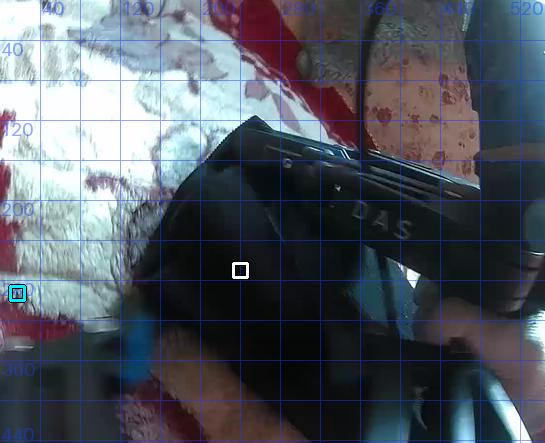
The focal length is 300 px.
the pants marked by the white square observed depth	102 mm.
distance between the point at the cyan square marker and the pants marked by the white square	81 mm.
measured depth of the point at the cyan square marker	73 mm.
